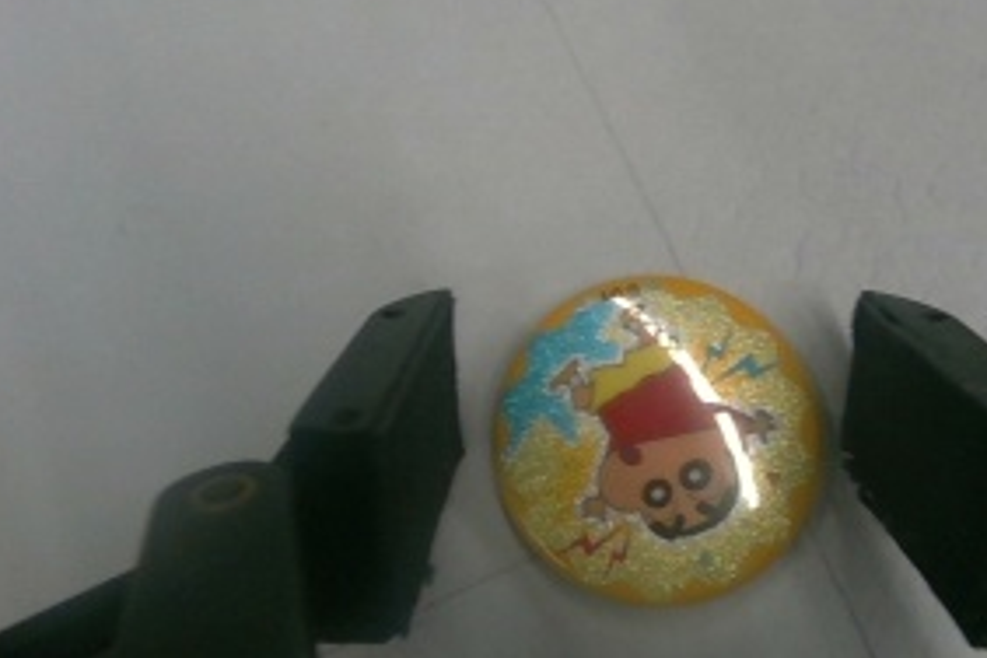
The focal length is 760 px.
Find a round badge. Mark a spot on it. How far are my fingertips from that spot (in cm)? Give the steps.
Where the fingertips would meet: pixel (646, 351), depth ≈ 11.2 cm
Round badge: pixel (656, 421), depth ≈ 10.1 cm
Forward = object depth - fingertip depth = 10.1 - 11.2 = -1.1 cm
Right of the fingertips ≈ 0.0 cm
Down from the fingertips ≈ 0.9 cm
Total distance = √(forward² + right² + down²) = √((-1.1)² + 0.0² + 0.9²) = 1.4 cm
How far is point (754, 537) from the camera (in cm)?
9.8
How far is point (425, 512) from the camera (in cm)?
7.8
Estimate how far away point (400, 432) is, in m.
0.070
